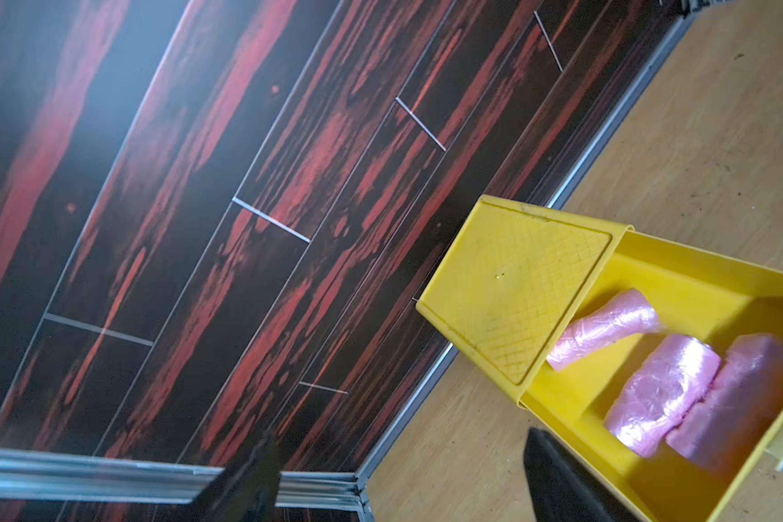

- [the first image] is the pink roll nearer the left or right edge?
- Right.
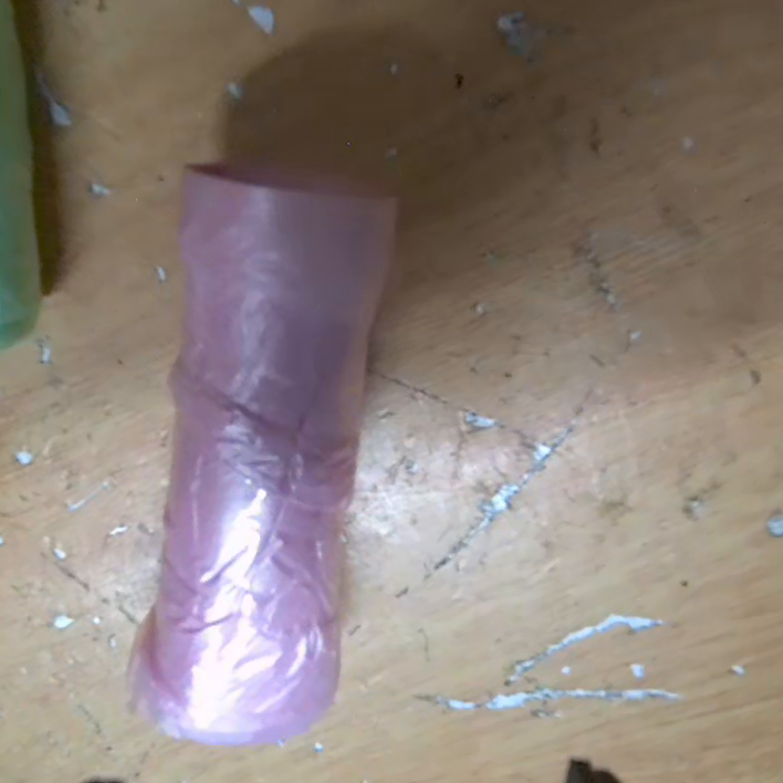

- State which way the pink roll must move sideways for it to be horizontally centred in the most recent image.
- Right.
